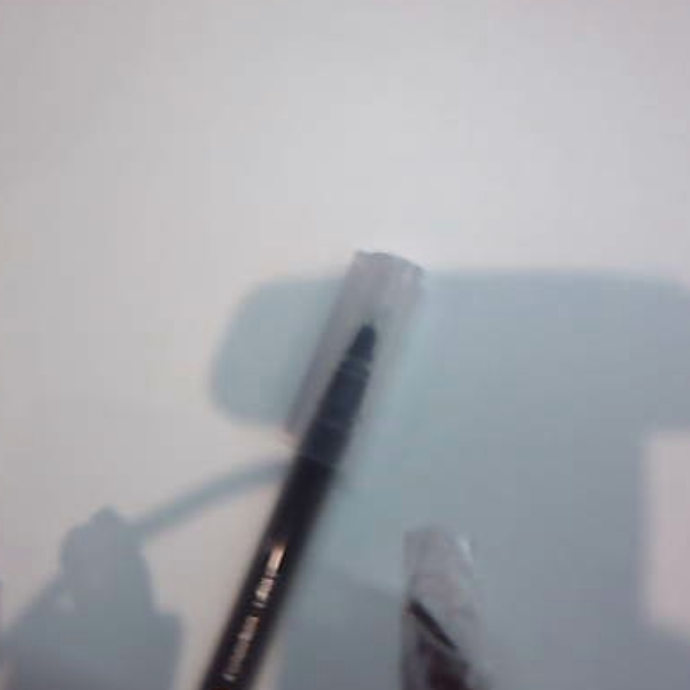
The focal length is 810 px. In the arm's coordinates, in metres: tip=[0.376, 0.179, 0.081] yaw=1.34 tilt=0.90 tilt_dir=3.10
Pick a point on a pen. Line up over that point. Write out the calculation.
Pen: at (304, 484)
Where the gripper would land: (275, 606)
Offset right in the image ≈ 0.005 m
Offset up in the image ≈ 0.019 m
Image right, in the arm's axes = (cos(yaw), sin(yaw)) = (cos(1.34), sin(1.34)) = (0.229, 0.973)
Image up, in the arm's axes = (-sin(yaw), cos(yaw)) = (-0.973, 0.229)
Move = offset right × image right + offset up × image up = 0.005 × (0.229, 0.973) + 0.019 × (-0.973, 0.229) = (-0.017, 0.009) m
New position = tip + move = (0.376, 0.179) + (-0.017, 0.009) = (0.359, 0.188) m
Length of the move = √((-0.017)² + 0.009²) = 0.019 m
Already lined up (within 0.02 m)? 0.019 < 0.02, so yes
